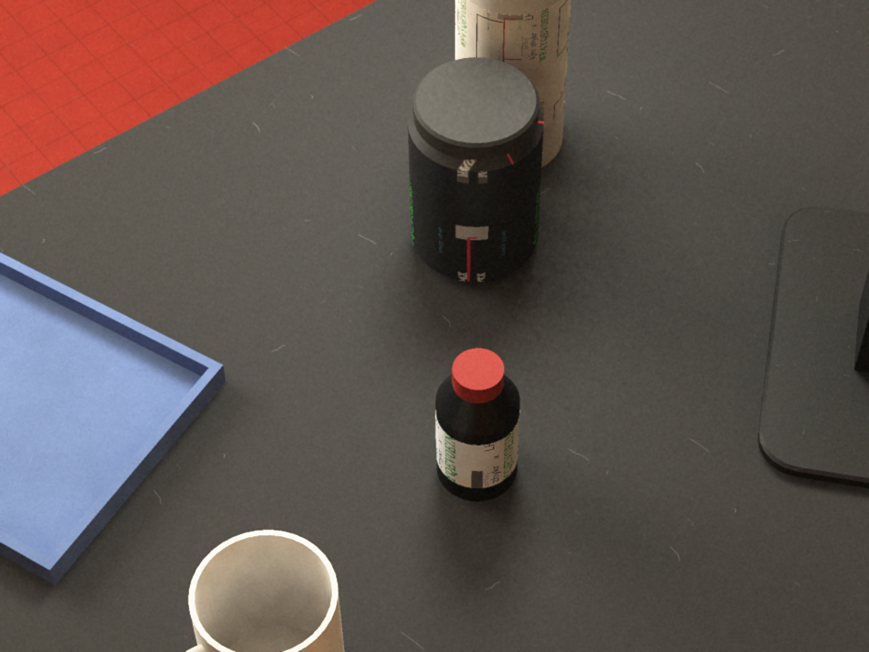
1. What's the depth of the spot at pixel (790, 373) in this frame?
1.185 m
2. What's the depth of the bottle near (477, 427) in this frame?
1.083 m
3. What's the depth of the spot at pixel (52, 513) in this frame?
1.135 m
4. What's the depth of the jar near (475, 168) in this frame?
1.155 m
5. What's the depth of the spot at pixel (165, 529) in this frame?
1.131 m
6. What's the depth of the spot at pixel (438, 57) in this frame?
1.380 m
